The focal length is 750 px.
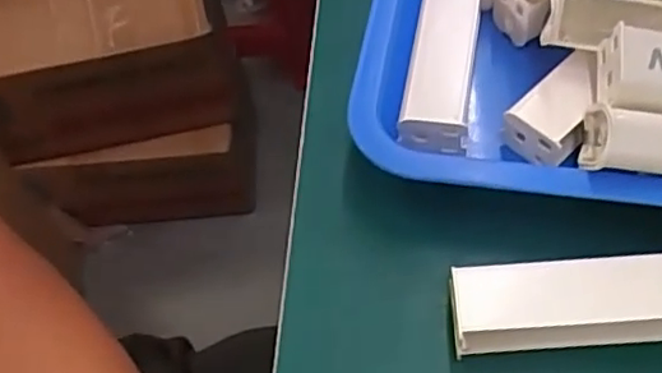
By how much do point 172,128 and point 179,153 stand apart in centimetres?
4.4

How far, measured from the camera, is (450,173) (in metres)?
0.323

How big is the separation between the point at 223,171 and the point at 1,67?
0.331m

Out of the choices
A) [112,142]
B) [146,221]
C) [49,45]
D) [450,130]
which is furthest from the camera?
[146,221]

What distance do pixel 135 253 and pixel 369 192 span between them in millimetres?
877

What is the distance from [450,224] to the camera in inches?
12.45

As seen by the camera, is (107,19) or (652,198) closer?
(652,198)

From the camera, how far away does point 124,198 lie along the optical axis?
117.2 cm

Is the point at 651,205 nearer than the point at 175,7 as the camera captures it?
Yes

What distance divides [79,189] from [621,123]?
975 mm

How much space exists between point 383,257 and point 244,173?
84.4 centimetres

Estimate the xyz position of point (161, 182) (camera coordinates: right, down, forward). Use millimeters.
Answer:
(-250, -7, 1151)

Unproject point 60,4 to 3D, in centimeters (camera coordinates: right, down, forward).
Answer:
(-32.4, -21.9, 94.0)

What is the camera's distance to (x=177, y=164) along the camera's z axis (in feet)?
3.681

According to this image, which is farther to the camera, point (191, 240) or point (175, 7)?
point (191, 240)

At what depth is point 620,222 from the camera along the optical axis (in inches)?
11.92

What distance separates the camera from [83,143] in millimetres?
1079

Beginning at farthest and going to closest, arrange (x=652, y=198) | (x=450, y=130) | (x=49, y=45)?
(x=49, y=45) → (x=450, y=130) → (x=652, y=198)

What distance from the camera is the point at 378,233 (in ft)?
1.067

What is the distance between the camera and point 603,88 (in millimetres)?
315

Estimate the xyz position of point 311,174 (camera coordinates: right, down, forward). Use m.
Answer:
(-0.009, -0.006, 0.357)

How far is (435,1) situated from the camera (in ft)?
1.264

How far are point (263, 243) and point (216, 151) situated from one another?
0.149 meters
